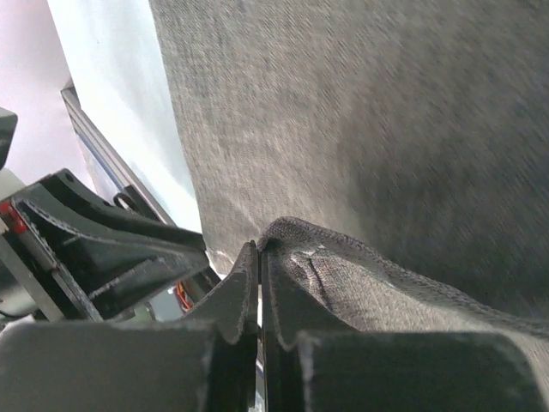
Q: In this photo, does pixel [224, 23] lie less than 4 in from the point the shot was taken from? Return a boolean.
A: False
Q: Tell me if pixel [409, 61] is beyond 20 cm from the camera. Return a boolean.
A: False
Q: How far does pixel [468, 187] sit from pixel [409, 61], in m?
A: Roughly 0.042 m
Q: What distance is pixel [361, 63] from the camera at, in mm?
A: Roughly 122 mm
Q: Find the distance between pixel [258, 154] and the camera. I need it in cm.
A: Roughly 19.0 cm
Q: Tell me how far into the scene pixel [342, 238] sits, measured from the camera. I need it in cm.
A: Roughly 13.0 cm
